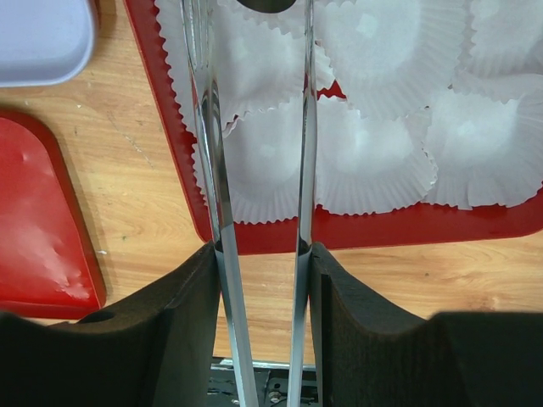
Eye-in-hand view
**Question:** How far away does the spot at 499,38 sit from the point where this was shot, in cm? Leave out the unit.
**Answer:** 17.5

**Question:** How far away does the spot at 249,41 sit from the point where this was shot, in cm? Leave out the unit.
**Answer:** 18.1

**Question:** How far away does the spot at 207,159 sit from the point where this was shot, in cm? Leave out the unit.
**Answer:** 13.9

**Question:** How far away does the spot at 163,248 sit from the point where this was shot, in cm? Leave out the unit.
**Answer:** 27.8

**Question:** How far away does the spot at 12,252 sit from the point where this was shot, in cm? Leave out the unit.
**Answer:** 28.2

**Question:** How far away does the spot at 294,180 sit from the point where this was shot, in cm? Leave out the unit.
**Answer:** 22.3

